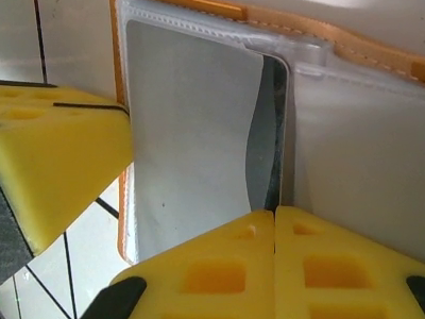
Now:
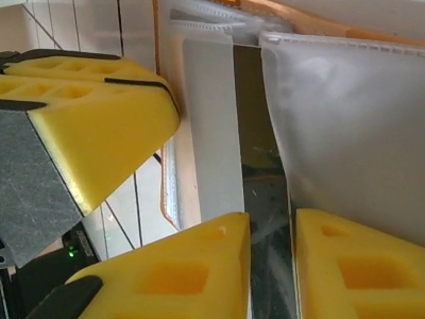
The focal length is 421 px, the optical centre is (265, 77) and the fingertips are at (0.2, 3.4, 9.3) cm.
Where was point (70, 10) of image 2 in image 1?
out of view
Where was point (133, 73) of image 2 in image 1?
[82, 98]
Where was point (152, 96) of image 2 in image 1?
[114, 118]
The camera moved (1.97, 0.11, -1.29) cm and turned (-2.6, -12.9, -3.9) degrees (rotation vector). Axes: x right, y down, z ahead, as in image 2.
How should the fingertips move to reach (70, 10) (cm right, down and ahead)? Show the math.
In image 1: out of view, so can't triangulate
Depth by eye ≈ 30.0 cm
Right of the camera ≈ -14.0 cm
Down from the camera ≈ -4.9 cm
Offset = (right, down, depth) - fingertips = (-14.0, -4.9, 30.0) - (0.2, 3.4, 9.3) = (-14.2, -8.3, 20.7) cm
Would closing now pinch that exact spot? no
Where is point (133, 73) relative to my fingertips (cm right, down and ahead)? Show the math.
In image 1: (82, 98)
Lens distortion: small
Corrected for the turn = (82, 98) rotated by (2.6, 12.9, 3.9) degrees = (186, 69)
Disparity in x = 186 - 133 = 53 px
Pixels from centre = 186 - 265 = -79 px
Depth = (focal length × move right - pixels from centre × move ahead) / disparity = (421 × 1.97 - (-79) × (-1.29)) / 53 = (829.37 - 101.91) / 53 = 727.46 / 53 = 13.7 cm
Right of the camera = (x - centre x) × depth / focal length = (133 - 265) × 13.7 / 421 = -4.3 cm
Down from the camera = (y - centre y) × depth / focal length = (73 - 77) × 13.7 / 421 = -0.1 cm
Offset = (right, down, depth) - fingertips = (-4.3, -0.1, 13.7) - (0.2, 3.4, 9.3) = (-4.5, -3.5, 4.4) cm
Would closing now pinch that exact spot? no
